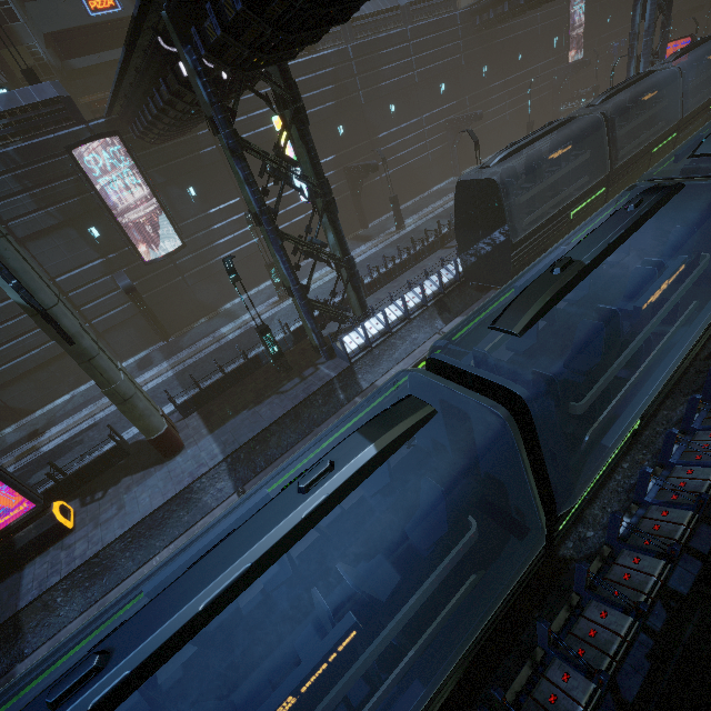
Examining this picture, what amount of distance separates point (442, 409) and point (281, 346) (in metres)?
12.6

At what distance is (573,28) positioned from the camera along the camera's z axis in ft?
128

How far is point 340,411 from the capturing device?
44.0 feet

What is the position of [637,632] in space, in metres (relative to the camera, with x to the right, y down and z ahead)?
(4.64, 4.56, 5.85)

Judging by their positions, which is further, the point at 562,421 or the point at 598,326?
the point at 562,421

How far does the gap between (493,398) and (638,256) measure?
7357mm

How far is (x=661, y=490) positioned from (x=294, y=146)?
48.0ft

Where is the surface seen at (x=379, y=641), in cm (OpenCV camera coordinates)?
(28, 335, 416)

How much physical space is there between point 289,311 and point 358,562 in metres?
17.4

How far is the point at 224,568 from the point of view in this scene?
3.72 m

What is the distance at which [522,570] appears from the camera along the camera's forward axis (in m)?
5.89

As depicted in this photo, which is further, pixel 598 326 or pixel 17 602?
pixel 17 602

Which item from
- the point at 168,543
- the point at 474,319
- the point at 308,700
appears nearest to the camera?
the point at 308,700

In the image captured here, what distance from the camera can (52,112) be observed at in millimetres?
18250

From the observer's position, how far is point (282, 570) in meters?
5.17

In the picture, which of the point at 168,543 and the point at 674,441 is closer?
the point at 674,441

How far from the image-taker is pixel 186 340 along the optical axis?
74.5 ft

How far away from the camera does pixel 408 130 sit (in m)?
30.3

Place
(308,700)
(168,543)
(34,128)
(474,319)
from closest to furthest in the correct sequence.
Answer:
(308,700) < (168,543) < (474,319) < (34,128)

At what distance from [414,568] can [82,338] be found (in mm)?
11596

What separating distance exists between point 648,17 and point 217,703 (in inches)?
1495

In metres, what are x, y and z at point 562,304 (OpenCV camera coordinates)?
(9.08, -2.22, 15.59)

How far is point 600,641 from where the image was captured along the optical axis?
18.7ft
